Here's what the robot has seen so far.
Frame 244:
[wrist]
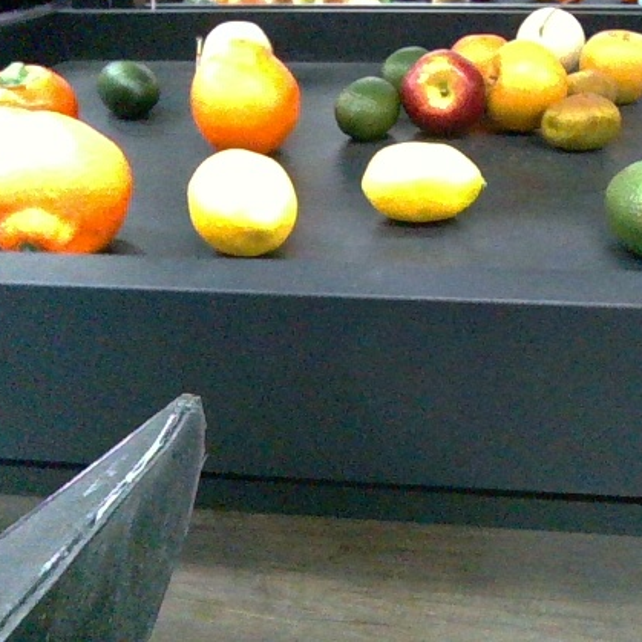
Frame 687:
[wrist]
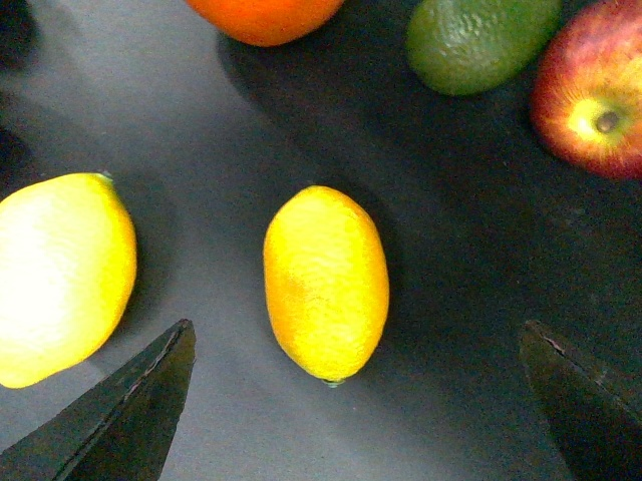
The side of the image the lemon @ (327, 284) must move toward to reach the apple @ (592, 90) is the right.
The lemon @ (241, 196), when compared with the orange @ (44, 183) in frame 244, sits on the right.
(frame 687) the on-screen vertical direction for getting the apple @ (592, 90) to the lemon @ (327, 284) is down
